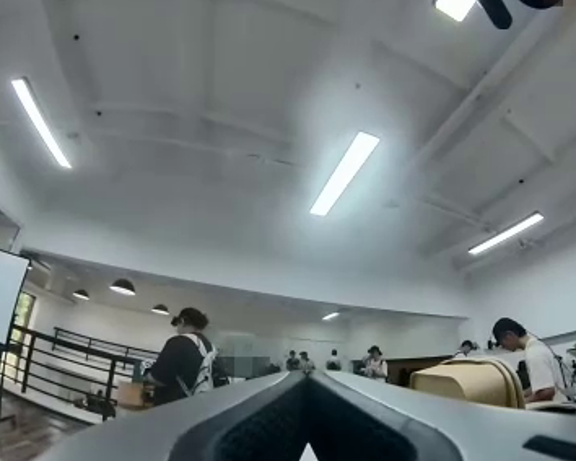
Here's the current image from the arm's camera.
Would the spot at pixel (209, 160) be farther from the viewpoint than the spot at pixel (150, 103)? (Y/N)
Y.

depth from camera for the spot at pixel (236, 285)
The spot at pixel (236, 285) is at a depth of 3.42 m.

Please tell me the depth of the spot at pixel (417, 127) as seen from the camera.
Seen from the camera, the spot at pixel (417, 127) lies at a depth of 2.58 m.

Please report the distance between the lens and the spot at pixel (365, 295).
The spot at pixel (365, 295) lies at roughly 3.83 m from the camera.

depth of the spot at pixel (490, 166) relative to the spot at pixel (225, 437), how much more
The extra depth of the spot at pixel (490, 166) over the spot at pixel (225, 437) is 2.60 m.

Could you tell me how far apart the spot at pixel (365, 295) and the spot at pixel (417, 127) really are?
The vector from the spot at pixel (365, 295) to the spot at pixel (417, 127) has a length of 2.63 m.

